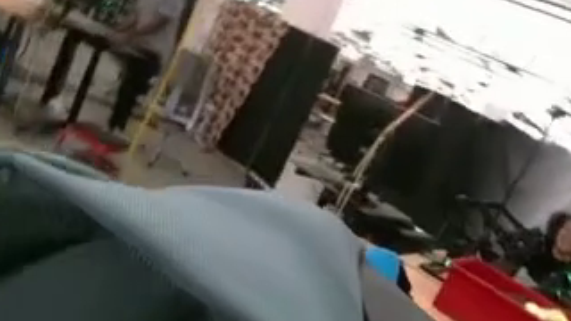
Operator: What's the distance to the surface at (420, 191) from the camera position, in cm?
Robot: 372.5 cm
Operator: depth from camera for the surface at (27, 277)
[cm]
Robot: 10.9 cm
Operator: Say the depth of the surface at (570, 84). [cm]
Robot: 380.7 cm
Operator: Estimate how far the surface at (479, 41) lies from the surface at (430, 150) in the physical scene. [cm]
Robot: 87.2 cm
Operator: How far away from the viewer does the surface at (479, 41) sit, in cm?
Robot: 399.4 cm
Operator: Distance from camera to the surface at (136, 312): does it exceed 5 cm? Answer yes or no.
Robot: yes
